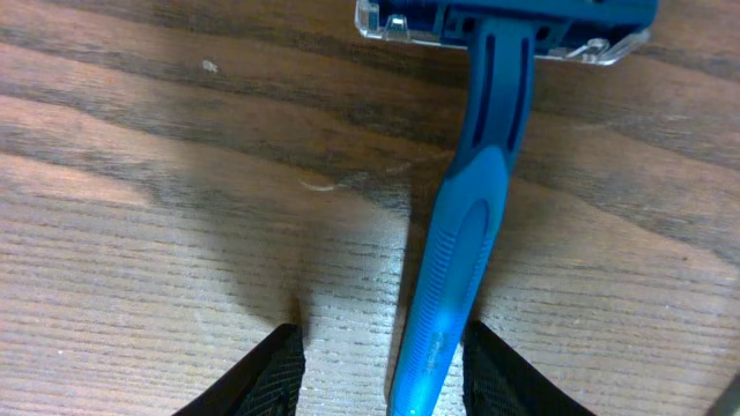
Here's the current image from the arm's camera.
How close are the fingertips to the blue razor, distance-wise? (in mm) Approximately 75mm.
